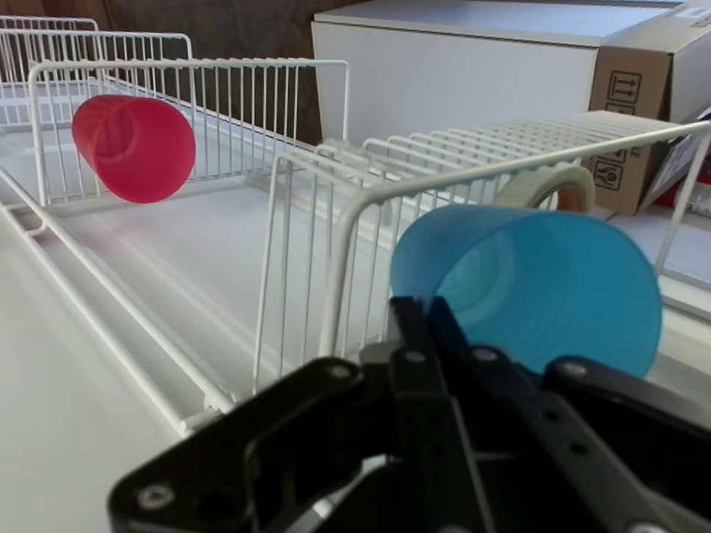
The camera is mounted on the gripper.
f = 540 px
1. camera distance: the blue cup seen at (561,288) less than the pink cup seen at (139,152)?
Yep
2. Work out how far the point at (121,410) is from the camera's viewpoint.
Approx. 25.8 cm
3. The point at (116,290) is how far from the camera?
Approx. 34.9 cm
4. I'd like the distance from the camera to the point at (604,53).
Approx. 91.7 cm
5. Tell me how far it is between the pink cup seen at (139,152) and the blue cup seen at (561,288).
Approx. 33.5 cm
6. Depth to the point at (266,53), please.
Approx. 138.7 cm
